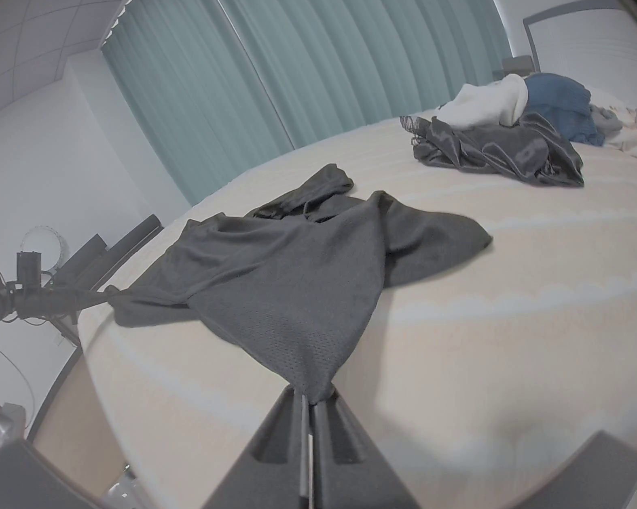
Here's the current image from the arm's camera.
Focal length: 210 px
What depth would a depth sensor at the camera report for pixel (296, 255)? 184 millimeters
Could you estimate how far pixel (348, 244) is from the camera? 154 millimeters
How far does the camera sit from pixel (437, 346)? 91 millimeters
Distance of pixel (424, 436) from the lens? 62 millimeters
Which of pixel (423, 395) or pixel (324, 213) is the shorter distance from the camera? pixel (423, 395)
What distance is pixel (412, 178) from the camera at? 261 millimeters
